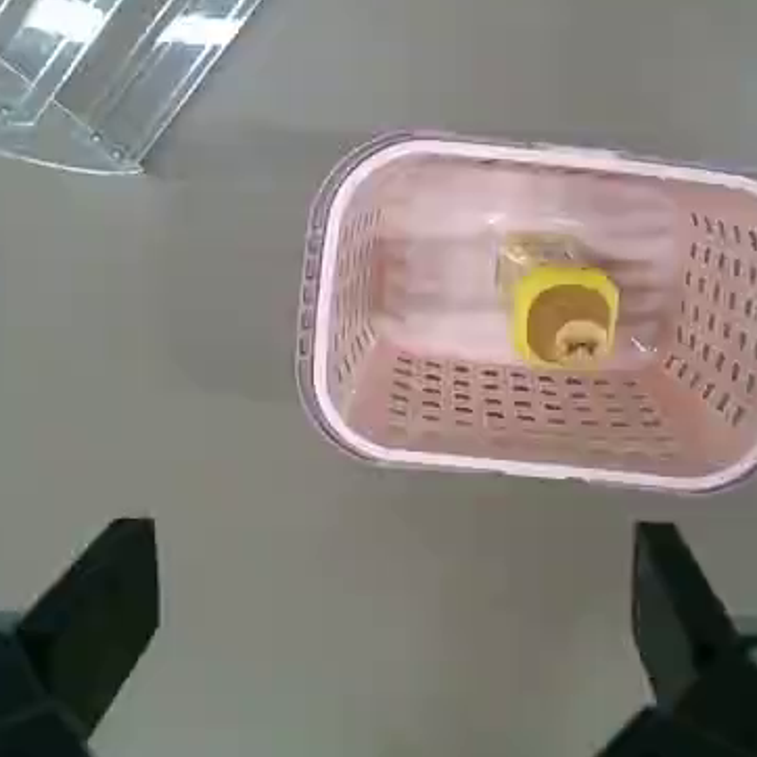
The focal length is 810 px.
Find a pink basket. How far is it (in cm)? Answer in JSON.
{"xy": [413, 379], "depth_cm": 59.8}
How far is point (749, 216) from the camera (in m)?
0.502
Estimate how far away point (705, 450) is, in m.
0.515
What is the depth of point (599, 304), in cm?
46.1
